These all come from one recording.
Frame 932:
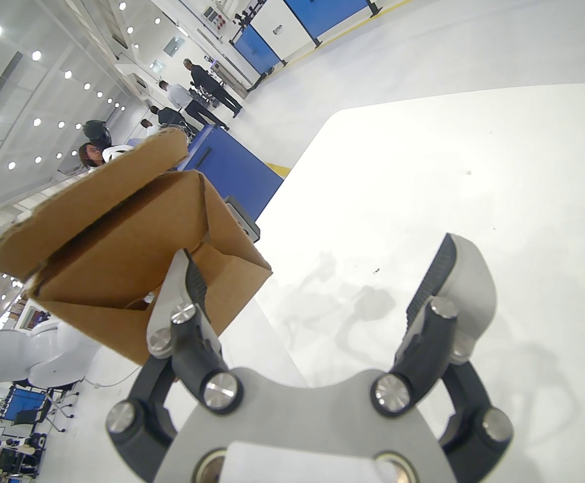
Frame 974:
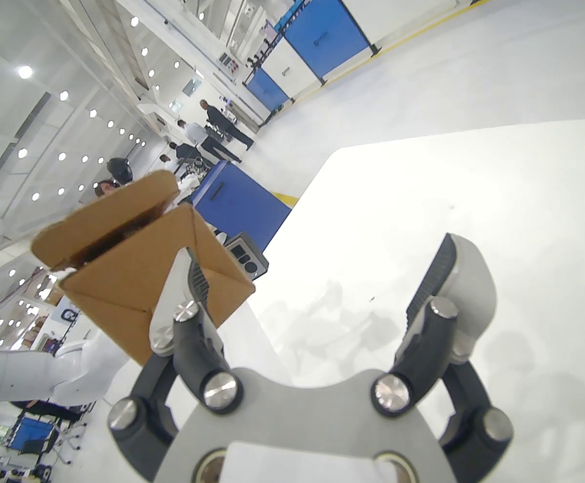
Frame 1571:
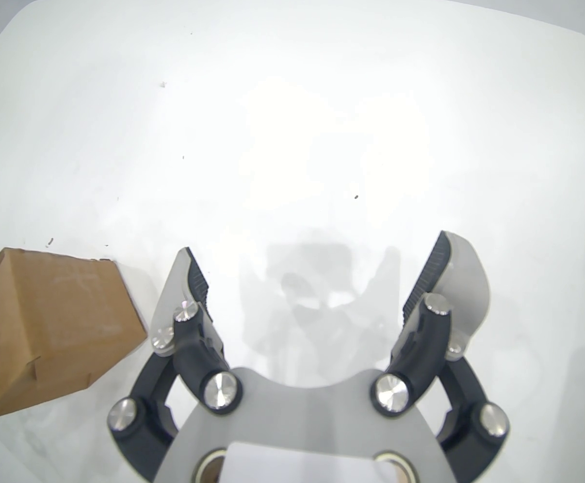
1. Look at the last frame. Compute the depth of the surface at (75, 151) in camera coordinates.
10.1 in.
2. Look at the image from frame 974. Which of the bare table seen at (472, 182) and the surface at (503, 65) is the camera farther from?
The surface at (503, 65).
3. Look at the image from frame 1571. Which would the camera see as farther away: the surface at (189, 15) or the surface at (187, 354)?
The surface at (189, 15).
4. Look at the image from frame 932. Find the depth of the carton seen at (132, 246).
4.5 in.
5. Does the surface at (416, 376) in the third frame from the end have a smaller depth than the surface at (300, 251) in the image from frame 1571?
Yes.
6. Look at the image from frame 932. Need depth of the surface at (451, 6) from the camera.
66.8 in.
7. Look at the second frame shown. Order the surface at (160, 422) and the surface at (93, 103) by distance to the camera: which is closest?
The surface at (160, 422).
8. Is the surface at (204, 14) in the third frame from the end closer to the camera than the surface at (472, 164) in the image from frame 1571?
No.
